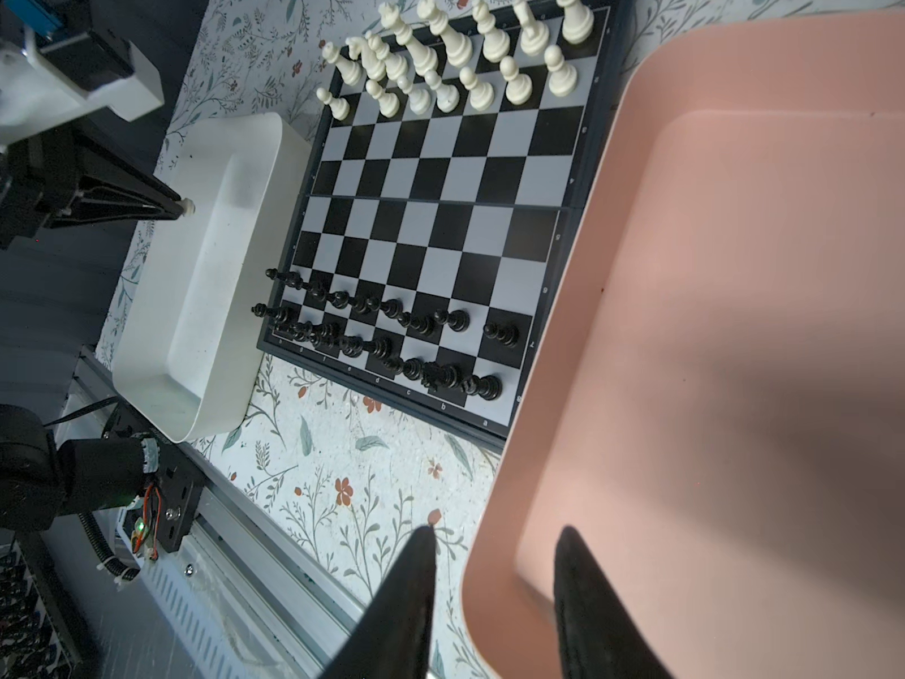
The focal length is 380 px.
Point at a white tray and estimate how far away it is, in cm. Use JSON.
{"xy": [185, 366], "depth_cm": 40.1}
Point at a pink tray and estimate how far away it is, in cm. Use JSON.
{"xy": [784, 430], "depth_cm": 15.6}
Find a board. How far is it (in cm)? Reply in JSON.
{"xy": [442, 203], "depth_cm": 24.2}
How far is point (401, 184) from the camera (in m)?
0.263
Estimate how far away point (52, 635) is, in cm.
40.4
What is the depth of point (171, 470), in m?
0.365
